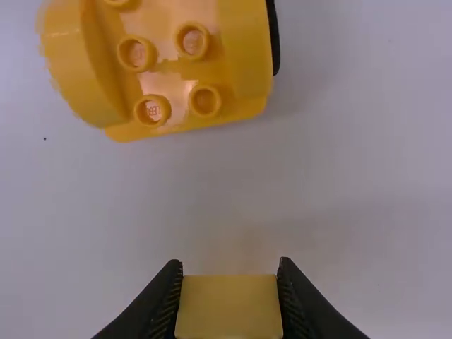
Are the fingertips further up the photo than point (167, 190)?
No.

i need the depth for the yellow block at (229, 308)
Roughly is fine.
The depth is 3 in.

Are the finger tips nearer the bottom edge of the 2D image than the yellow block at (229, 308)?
No.

